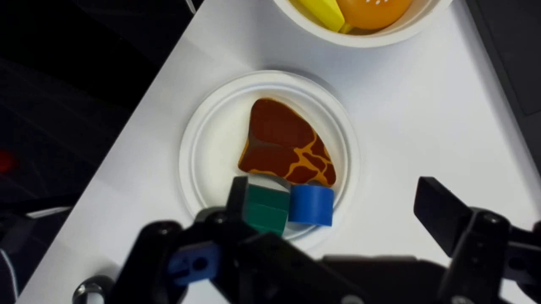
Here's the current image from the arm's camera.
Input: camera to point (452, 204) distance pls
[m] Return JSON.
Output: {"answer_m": 0.128}
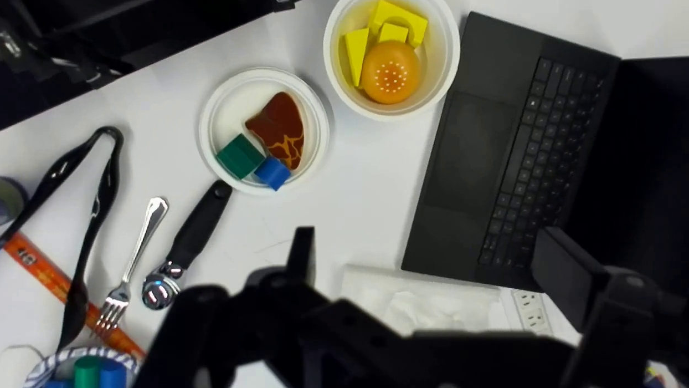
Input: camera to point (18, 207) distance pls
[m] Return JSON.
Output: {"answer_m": 0.443}
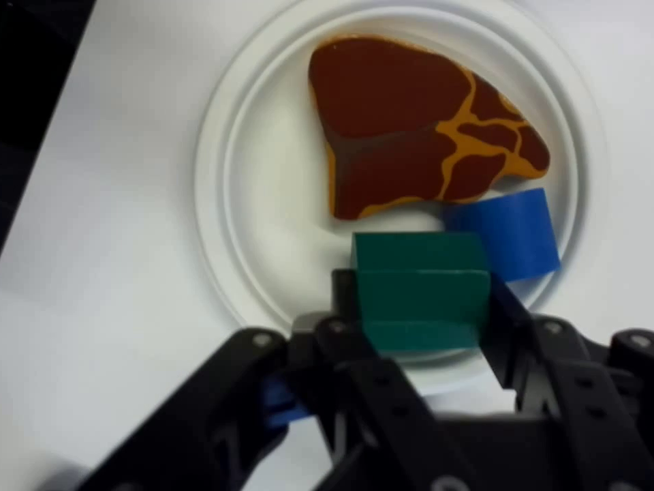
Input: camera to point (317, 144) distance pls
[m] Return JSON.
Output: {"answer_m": 0.182}
